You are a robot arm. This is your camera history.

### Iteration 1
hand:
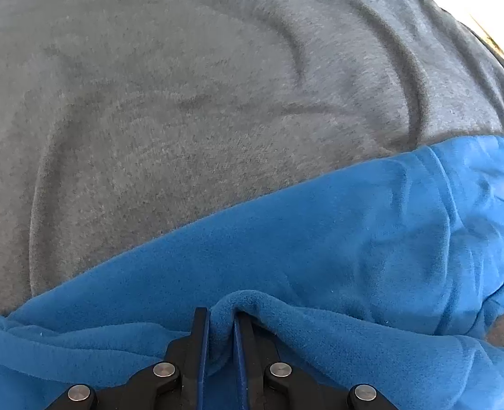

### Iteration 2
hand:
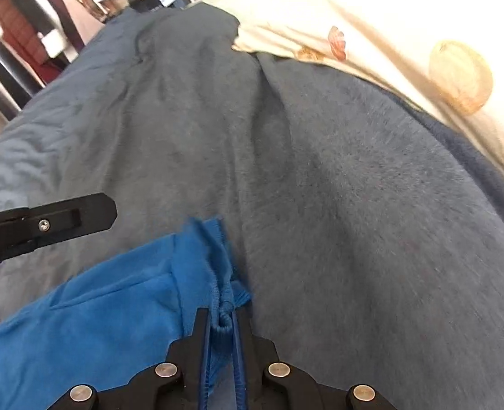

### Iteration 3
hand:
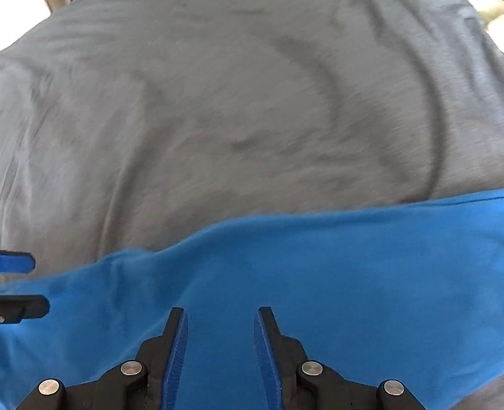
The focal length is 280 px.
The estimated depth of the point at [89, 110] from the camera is 29 cm.
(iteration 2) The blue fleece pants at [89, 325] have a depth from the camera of 18 cm.
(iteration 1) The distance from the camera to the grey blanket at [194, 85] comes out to 18 cm.
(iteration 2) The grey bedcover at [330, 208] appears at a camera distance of 15 cm.
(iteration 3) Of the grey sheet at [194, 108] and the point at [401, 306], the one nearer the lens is the point at [401, 306].
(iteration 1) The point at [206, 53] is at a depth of 20 cm.
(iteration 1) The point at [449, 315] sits 11 cm from the camera.
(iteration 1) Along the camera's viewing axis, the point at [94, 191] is 14 cm out.
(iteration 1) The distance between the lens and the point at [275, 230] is 13 cm.
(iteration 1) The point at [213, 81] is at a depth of 18 cm.
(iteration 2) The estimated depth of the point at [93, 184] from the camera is 30 cm.
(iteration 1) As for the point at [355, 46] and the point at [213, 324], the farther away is the point at [355, 46].
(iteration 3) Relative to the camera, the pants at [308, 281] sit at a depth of 15 cm.
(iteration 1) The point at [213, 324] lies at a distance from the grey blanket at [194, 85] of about 15 cm.
